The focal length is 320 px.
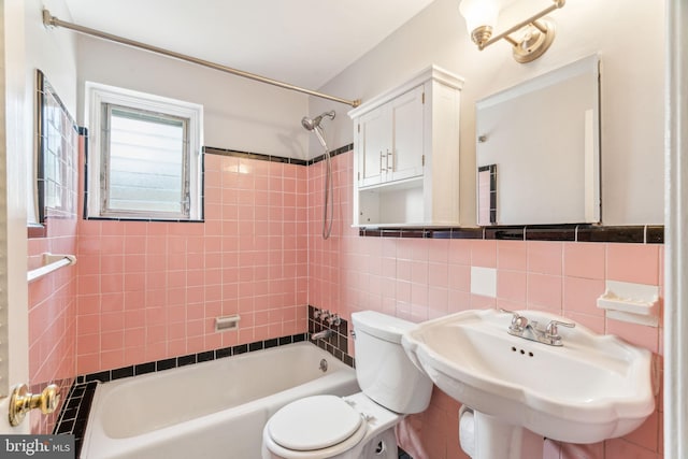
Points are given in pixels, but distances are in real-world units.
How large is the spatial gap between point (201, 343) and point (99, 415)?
25.6 inches

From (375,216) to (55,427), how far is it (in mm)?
1849

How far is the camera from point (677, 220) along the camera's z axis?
39 cm

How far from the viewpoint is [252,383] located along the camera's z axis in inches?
88.7

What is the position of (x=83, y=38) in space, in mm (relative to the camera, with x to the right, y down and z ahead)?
(-1499, -1101, 1819)

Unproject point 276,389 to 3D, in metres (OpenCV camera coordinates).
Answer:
(-0.49, 1.17, 2.31)

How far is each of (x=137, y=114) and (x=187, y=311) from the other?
4.39 feet

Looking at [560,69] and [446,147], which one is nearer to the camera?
[560,69]

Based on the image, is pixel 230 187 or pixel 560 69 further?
pixel 230 187

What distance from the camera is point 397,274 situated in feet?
5.83

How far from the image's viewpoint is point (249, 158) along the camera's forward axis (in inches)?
92.1

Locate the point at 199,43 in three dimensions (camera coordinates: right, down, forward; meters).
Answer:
(-0.88, -1.13, 1.92)

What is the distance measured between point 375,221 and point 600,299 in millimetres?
1143

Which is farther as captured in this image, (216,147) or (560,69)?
(216,147)

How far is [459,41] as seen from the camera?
1.45m

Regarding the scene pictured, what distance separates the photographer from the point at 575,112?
1.06 metres

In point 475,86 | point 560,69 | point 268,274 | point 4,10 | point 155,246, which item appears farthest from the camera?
point 268,274

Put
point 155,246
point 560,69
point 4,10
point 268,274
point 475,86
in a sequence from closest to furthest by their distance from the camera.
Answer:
1. point 4,10
2. point 560,69
3. point 475,86
4. point 155,246
5. point 268,274

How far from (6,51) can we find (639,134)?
1.47 m

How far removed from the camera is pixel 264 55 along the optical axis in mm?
2045

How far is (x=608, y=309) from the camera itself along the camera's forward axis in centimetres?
98

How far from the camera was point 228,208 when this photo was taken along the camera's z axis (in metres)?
2.25

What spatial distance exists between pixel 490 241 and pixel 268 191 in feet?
5.41
